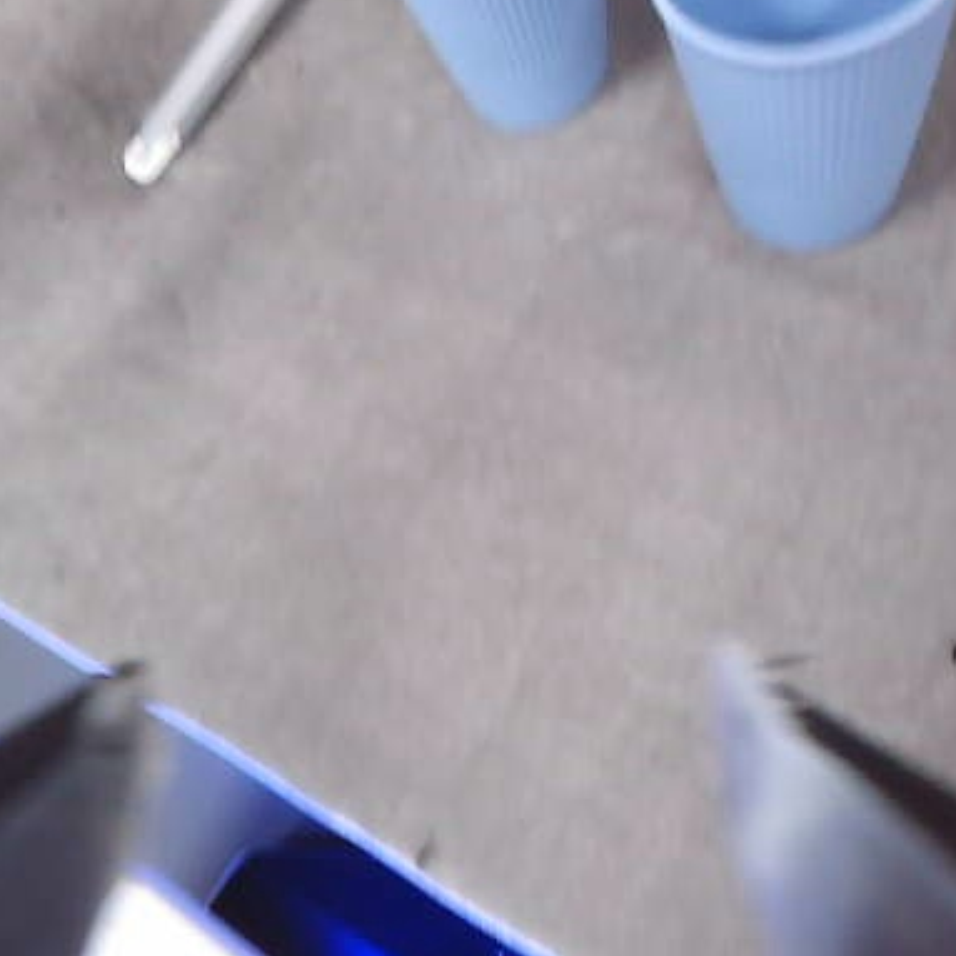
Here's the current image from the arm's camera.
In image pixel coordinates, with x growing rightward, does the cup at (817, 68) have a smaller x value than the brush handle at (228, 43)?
no
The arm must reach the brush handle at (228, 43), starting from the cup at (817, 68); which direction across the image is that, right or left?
left
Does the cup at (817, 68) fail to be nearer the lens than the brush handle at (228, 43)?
no
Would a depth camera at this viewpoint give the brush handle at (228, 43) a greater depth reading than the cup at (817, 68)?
yes
